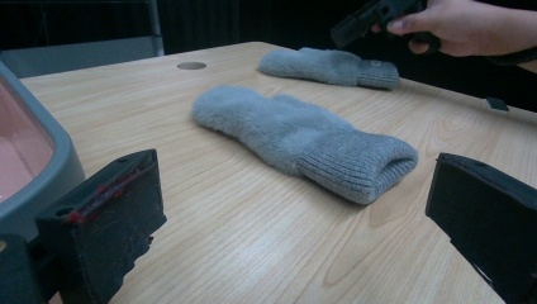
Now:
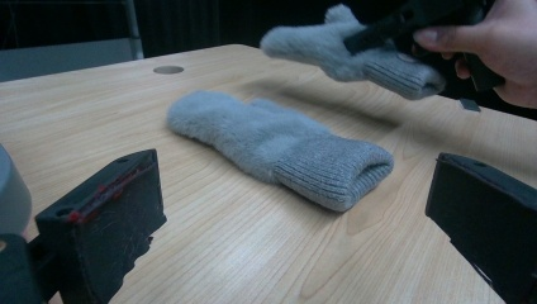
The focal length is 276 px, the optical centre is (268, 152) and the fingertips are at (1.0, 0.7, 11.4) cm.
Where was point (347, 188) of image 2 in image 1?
[372, 180]
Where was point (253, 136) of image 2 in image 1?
[278, 128]
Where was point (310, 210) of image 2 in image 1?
[334, 202]
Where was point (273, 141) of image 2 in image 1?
[297, 134]
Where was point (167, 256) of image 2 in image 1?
[196, 239]
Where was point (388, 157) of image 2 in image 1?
[412, 152]
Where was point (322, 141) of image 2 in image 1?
[345, 135]
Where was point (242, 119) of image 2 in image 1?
[267, 112]
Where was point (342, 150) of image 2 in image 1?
[366, 143]
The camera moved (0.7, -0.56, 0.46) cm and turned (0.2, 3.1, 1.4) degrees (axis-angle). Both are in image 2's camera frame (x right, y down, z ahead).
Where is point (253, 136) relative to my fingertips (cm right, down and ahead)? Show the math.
In image 1: (278, 128)
Lens distortion: small
With the camera's turn undone = (278, 128) rotated by (-0.2, -3.1, -1.4) degrees = (262, 129)
Parallax in x = 262 − 253 = 9 px, too small to triangulate
Depth ≈ 23.1 cm
Right of the camera = (x − centre x) × depth ÷ focal length = (253 − 268) × 23.1 ÷ 276 = -1.3 cm
Down from the camera = (y − centre y) × depth ÷ focal length = (136 − 152) × 23.1 ÷ 276 = -1.3 cm
From the fingertips = (right, down, depth) − fingertips = (-1.3, -1.3, 23.1) − (1.0, 0.7, 11.4) = (-2.3, -2.0, 11.7) cm
Would the fingertips close on that exact spot? no
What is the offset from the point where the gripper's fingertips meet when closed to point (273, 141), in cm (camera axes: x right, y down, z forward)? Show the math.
In image 1: (297, 134)
Lens distortion: small
With the camera's turn undone = (297, 134) rotated by (-0.2, -3.1, -1.4) degrees = (282, 135)
Parallax in x = 282 − 273 = 9 px, too small to triangulate
Depth ≈ 23.3 cm
Right of the camera = (x − centre x) × depth ÷ focal length = (273 − 268) × 23.3 ÷ 276 = 0.4 cm
Down from the camera = (y − centre y) × depth ÷ focal length = (141 − 152) × 23.3 ÷ 276 = -0.9 cm
From the fingertips = (right, down, depth) − fingertips = (0.4, -0.9, 23.3) − (1.0, 0.7, 11.4) = (-0.6, -1.6, 11.9) cm
Would the fingertips close on that exact spot? no
